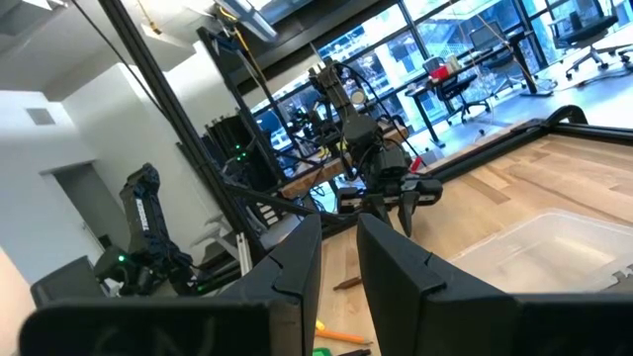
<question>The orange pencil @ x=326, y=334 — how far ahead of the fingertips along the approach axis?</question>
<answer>0.243 m.</answer>
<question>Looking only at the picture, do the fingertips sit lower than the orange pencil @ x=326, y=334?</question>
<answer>No.</answer>
